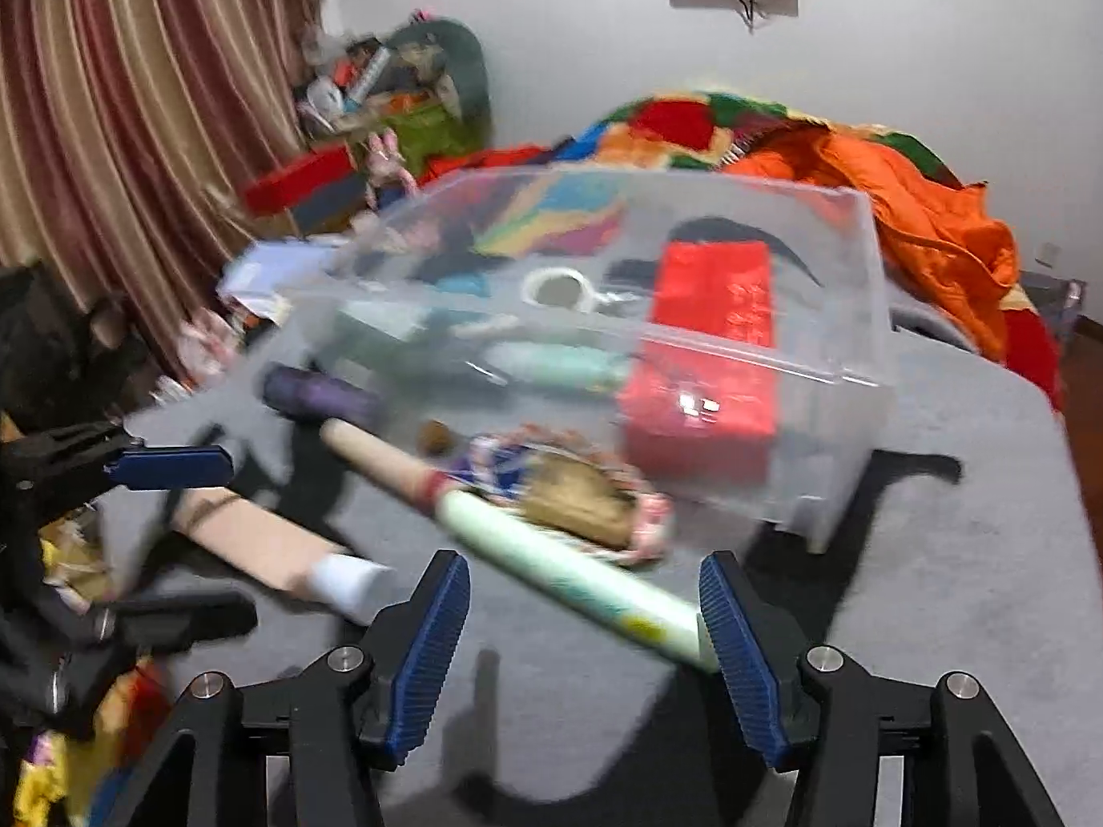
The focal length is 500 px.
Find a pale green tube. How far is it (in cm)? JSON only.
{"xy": [640, 611], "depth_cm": 13.3}
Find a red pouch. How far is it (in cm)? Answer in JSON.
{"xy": [698, 412], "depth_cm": 14.0}
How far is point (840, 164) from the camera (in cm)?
38.4
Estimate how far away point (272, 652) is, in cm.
14.1
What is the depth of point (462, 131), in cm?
161.7
